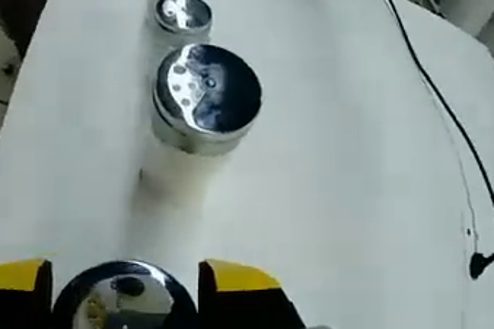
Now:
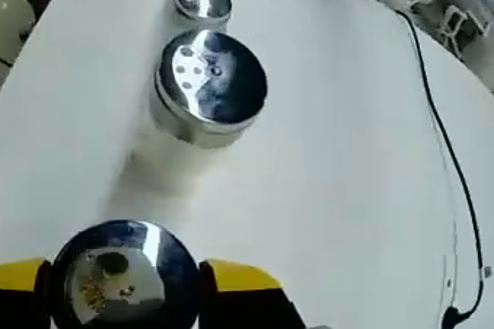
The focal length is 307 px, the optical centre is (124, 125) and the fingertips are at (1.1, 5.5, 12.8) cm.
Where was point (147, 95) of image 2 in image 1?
[147, 115]
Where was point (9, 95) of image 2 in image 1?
[10, 133]
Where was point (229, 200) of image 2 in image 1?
[239, 206]
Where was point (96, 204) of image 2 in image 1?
[109, 221]
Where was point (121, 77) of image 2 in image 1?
[116, 100]
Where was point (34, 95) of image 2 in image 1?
[34, 131]
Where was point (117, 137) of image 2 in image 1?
[121, 160]
